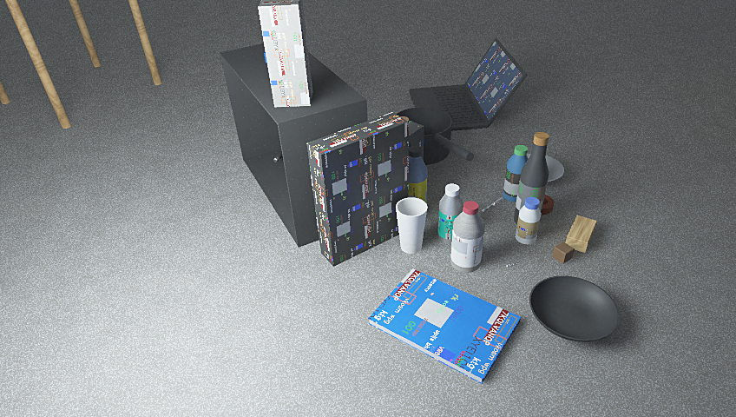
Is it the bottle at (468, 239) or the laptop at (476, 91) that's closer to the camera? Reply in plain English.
The nearer to the camera, of the bottle at (468, 239) and the laptop at (476, 91), is the bottle.

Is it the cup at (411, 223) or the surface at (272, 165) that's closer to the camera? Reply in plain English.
The nearer to the camera, of the cup at (411, 223) and the surface at (272, 165), is the cup at (411, 223).

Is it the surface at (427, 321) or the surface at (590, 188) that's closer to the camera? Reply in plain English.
The nearer to the camera, of the surface at (427, 321) and the surface at (590, 188), is the surface at (427, 321).

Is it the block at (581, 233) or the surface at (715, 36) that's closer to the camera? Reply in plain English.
The nearer to the camera, of the block at (581, 233) and the surface at (715, 36), is the block at (581, 233).

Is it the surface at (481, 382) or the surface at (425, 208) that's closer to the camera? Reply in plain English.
The nearer to the camera, of the surface at (481, 382) and the surface at (425, 208), is the surface at (481, 382).

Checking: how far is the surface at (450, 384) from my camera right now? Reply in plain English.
The z-distance from the camera to the surface at (450, 384) is 91.7 centimeters.

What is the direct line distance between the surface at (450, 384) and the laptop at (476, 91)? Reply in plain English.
Taking depth into account, the surface at (450, 384) and the laptop at (476, 91) are 110.8 centimeters apart.

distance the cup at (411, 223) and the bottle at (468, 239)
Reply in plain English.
The 3D distance between the cup at (411, 223) and the bottle at (468, 239) comes to 12.5 centimeters.

